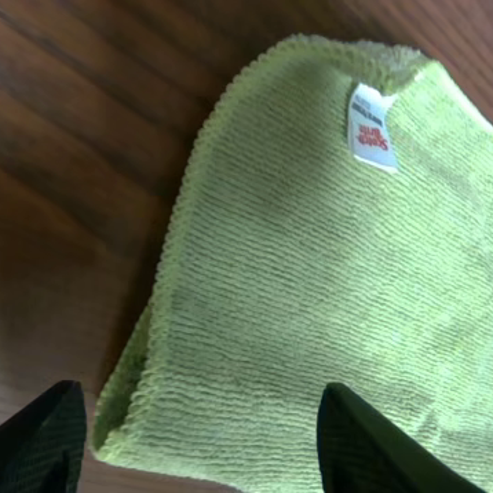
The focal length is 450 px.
Prompt: how far left-right is the fabric @ (422, 284) relative to the hand
Report lengths in cm.
Response: right 8.8 centimeters

Prompt: how far ahead of the gripper tips is the fabric @ (422, 284) along its axis
Report lengths in cm.
Response: roughly 7.8 centimeters

